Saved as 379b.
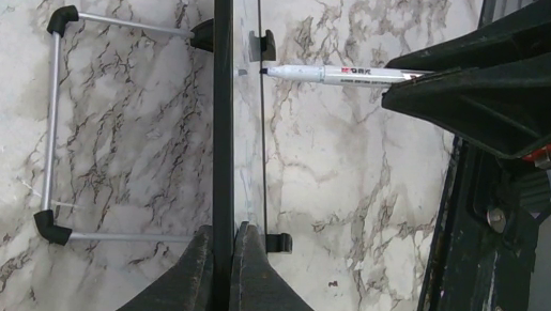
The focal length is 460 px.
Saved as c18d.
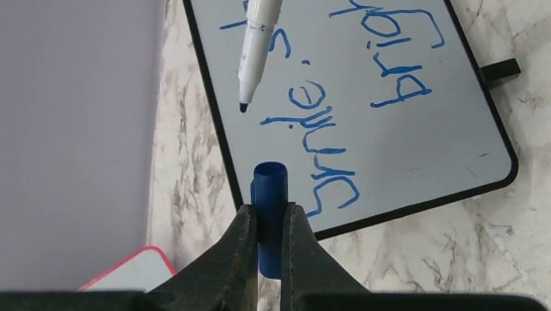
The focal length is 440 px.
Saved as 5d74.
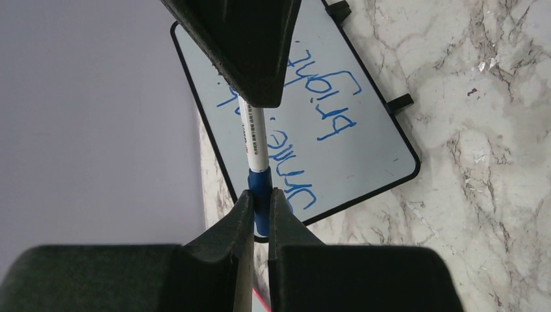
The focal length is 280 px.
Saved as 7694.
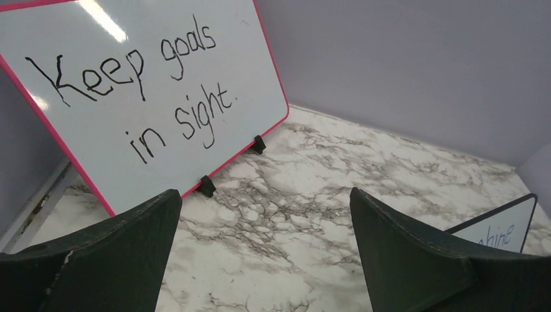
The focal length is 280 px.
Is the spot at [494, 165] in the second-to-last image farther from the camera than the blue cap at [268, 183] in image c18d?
yep
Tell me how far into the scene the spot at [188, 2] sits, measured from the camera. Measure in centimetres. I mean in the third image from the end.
approx. 31.7 cm
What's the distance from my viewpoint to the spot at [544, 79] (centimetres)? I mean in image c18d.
approx. 32.2 cm
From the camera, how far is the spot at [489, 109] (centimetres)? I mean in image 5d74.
approx. 28.2 cm
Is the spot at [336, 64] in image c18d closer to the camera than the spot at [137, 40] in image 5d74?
yep
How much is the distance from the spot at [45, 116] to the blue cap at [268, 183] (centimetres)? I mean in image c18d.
approx. 59.4 cm
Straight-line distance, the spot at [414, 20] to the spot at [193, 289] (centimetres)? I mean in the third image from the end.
approx. 31.9 cm
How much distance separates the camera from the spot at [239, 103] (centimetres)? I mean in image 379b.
approx. 14.8 cm
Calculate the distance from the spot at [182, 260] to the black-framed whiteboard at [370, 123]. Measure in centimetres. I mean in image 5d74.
approx. 32.2 cm
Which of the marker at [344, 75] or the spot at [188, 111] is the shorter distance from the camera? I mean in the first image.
the marker at [344, 75]
